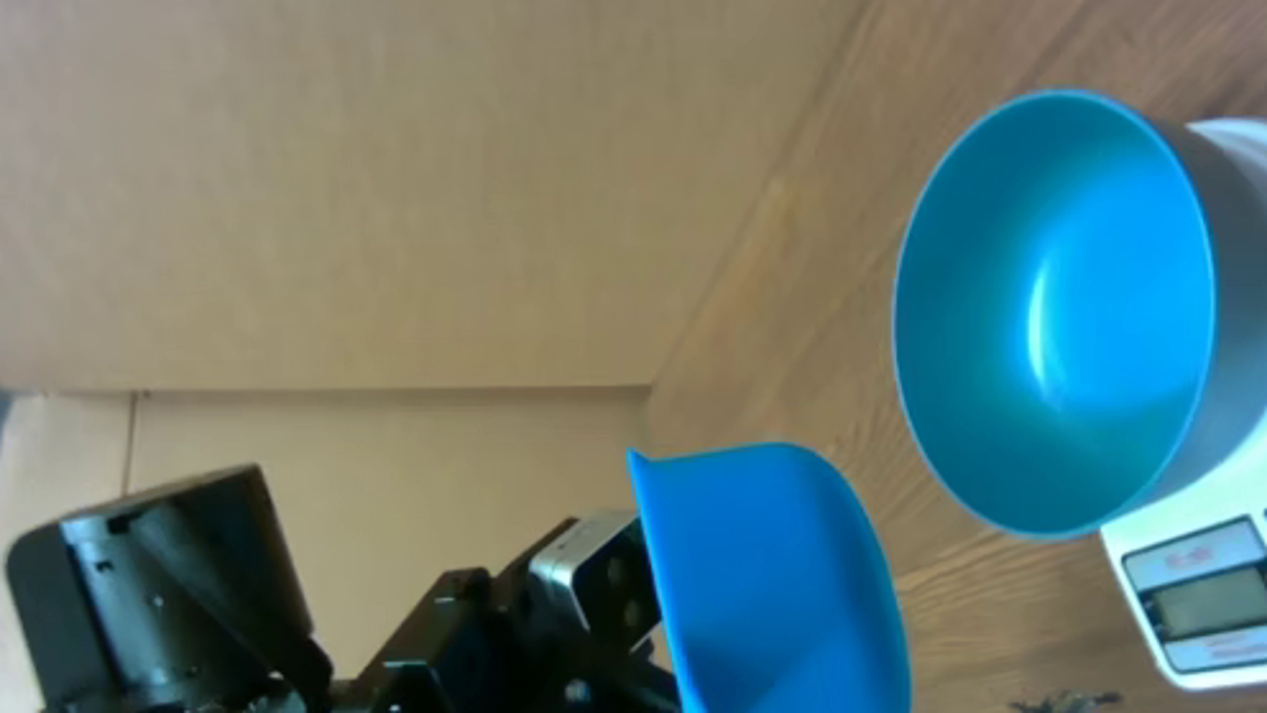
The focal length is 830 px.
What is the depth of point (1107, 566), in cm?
40.9
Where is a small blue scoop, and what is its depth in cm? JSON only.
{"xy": [762, 540], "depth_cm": 15.8}
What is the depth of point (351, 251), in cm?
71.9
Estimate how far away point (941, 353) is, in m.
0.393
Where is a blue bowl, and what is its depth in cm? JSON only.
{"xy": [1097, 277], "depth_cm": 35.8}
